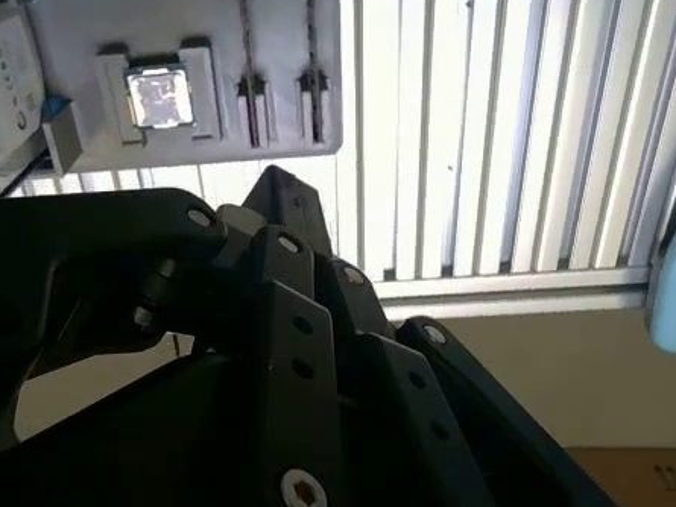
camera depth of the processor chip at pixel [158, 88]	33.7 centimeters
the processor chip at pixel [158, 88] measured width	3.5 centimeters
